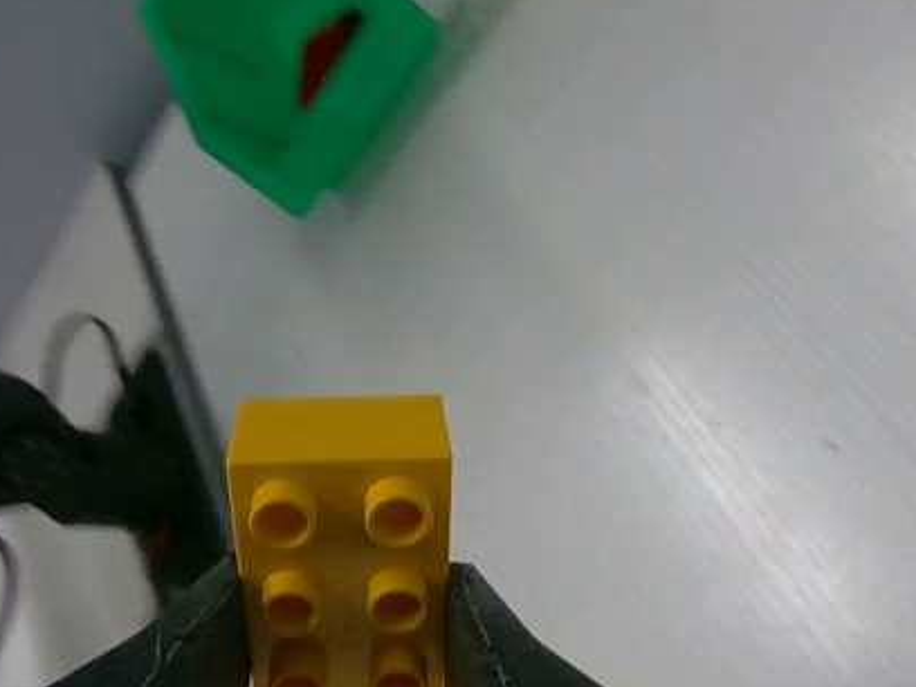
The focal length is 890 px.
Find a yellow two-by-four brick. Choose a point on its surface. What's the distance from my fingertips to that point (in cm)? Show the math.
Where the fingertips would meet: at (347, 580), depth: about 14.9 cm
Yellow two-by-four brick: at (340, 481), depth: about 12.2 cm
Forward = object depth - fingertip depth = 12.2 - 14.9 = -2.7 cm
Right of the fingertips: about 0.0 cm
Down from the fingertips: about -1.7 cm
Total distance = sqrt(forward^2 + right^2 + down^2) = sqrt((-2.7)^2 + 0.0^2 + (-1.7)^2) = 3.2 cm
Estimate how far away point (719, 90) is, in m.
0.331
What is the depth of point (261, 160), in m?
0.464
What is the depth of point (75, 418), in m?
0.704
